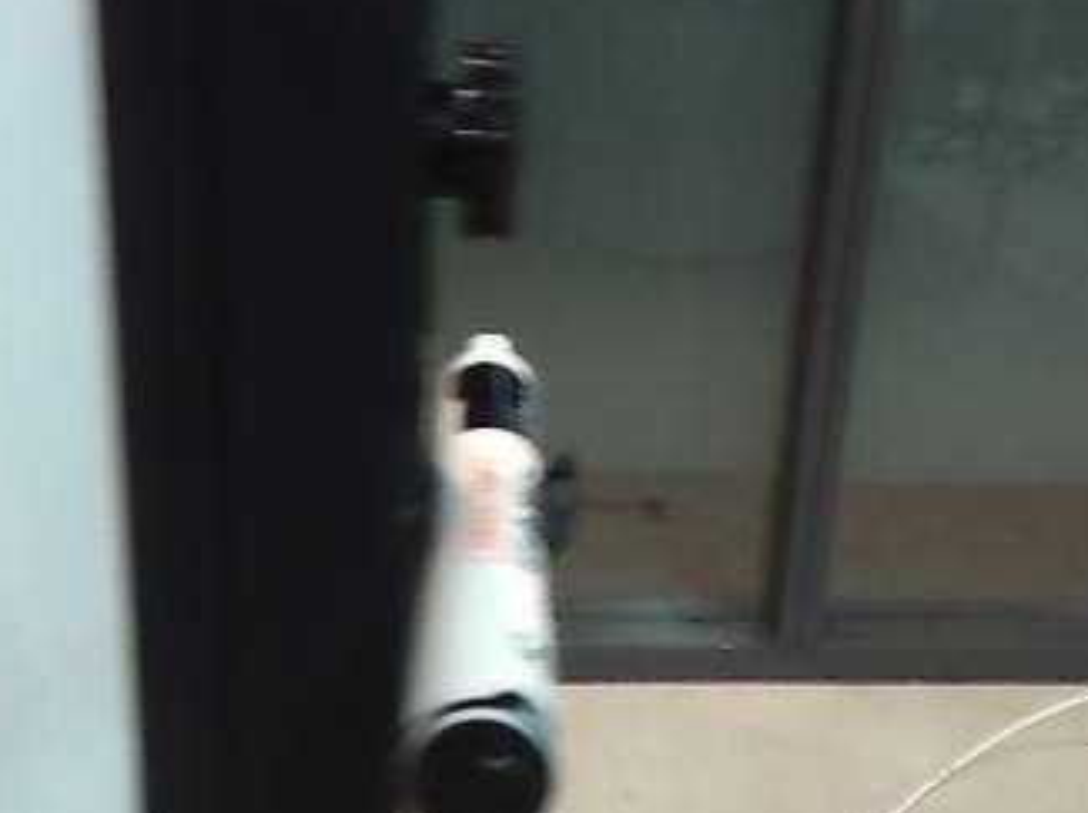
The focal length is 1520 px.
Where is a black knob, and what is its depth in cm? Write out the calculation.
Pixel: (467, 128)
Edges: (470, 45), (470, 232)
Size in the image = 232 − 45 = 187 px
Physical size ≈ 2.0 cm
Distance from the camera = focal length × physical size ÷ size in the image = 1520 × 2.0 ÷ 187 = 16.3 cm
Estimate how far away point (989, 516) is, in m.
1.876
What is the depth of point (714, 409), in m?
1.777
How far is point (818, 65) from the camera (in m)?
1.603
